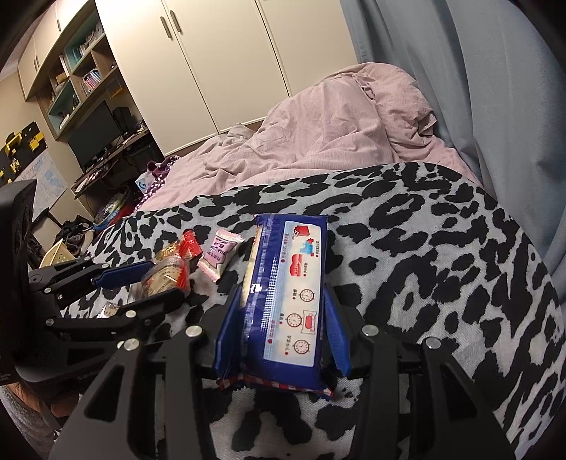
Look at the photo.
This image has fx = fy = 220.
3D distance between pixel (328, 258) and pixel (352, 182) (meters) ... 0.096
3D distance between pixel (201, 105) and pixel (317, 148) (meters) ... 0.867
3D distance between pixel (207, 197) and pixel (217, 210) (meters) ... 0.032
